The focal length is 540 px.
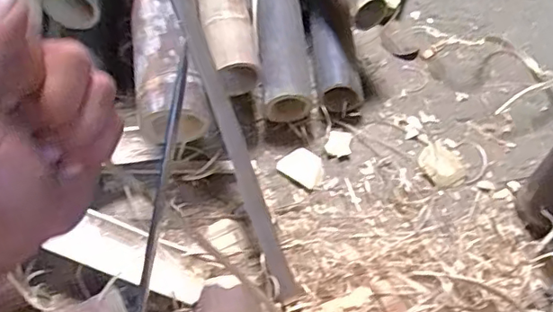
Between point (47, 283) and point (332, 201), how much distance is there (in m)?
0.349

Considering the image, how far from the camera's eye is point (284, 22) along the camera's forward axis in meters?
0.758

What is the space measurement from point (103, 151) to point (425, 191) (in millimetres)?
478

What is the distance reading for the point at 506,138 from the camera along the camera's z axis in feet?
2.333

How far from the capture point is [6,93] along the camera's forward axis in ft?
0.805

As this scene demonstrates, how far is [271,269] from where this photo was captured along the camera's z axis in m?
0.599

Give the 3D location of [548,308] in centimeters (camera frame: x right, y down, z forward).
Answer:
(29.7, 16.6, 56.6)

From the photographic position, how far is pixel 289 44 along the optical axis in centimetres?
74.5

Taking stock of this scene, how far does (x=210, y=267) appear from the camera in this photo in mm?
628

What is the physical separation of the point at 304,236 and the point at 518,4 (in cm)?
50.8

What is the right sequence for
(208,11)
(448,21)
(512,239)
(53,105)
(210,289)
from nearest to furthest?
(53,105), (210,289), (512,239), (208,11), (448,21)

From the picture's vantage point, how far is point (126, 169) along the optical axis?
0.687 meters

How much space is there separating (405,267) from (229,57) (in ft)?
1.062

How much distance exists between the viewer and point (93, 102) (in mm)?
265

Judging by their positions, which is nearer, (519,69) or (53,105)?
(53,105)

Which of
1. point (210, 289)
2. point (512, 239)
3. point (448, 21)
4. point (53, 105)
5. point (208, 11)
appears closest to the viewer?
point (53, 105)

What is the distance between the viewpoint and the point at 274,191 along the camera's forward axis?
689 mm

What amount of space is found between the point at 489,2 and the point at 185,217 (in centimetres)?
57.1

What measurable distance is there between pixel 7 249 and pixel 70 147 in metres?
0.057

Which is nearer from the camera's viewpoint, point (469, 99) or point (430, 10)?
point (469, 99)

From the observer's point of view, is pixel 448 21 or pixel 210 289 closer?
pixel 210 289

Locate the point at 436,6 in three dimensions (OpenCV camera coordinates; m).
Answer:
(0.252, -0.234, 0.833)

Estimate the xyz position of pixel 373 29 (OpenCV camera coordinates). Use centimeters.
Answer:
(14.5, -18.8, 79.1)
